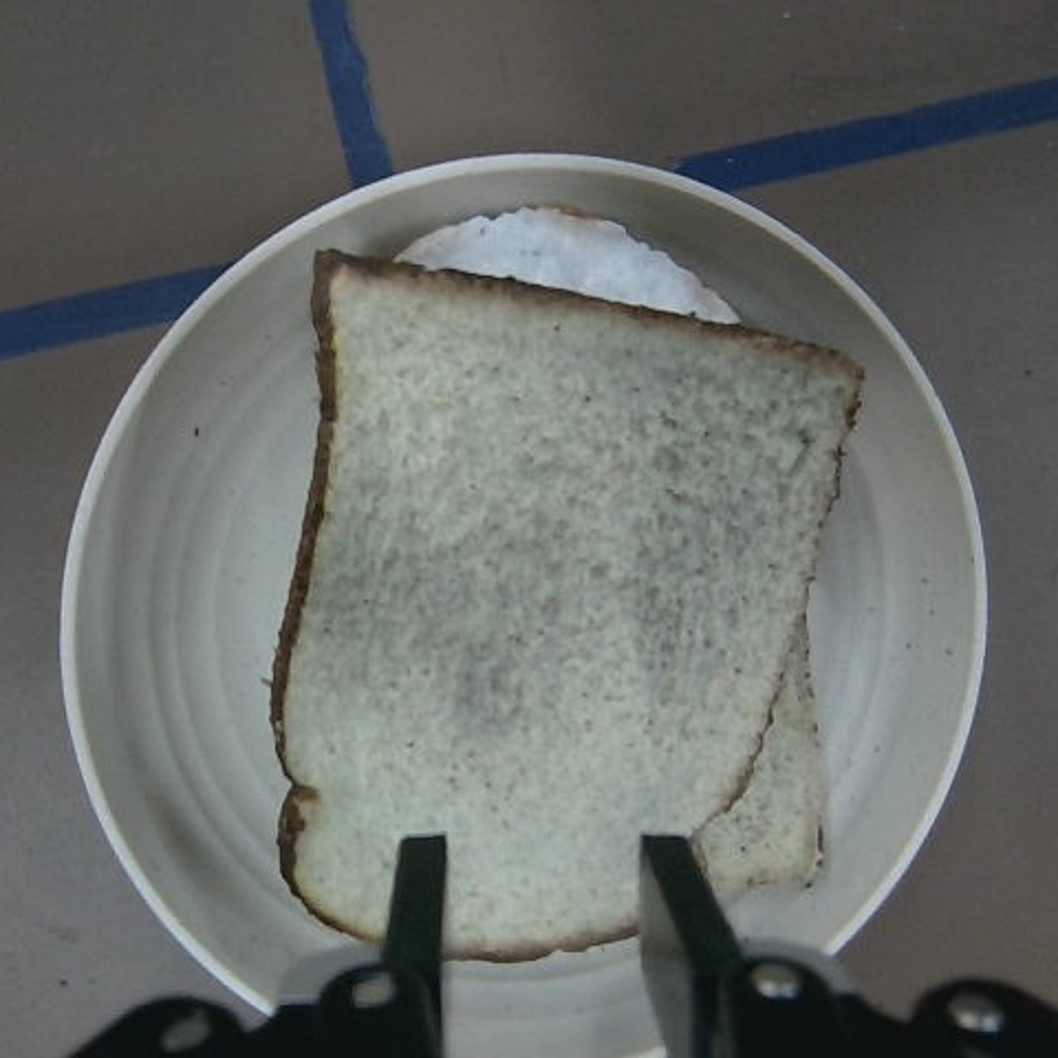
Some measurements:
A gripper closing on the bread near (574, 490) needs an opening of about 9.9 cm.
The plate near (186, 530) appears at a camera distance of 21.9 cm.
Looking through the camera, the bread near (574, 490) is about 19.2 cm away.
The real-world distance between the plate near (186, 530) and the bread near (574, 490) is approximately 8.5 cm.
